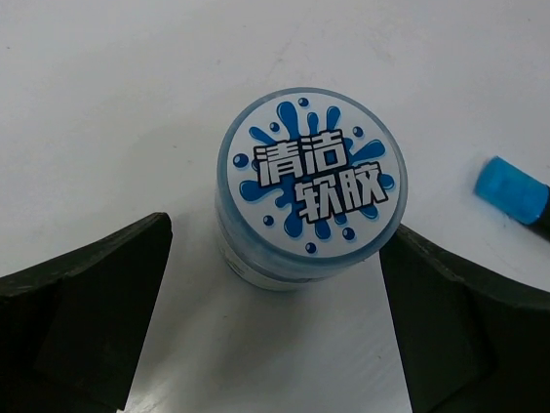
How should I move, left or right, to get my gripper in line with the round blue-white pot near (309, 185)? right
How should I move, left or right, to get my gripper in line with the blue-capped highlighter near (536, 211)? right
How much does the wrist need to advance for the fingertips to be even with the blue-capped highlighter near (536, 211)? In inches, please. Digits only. 1.4
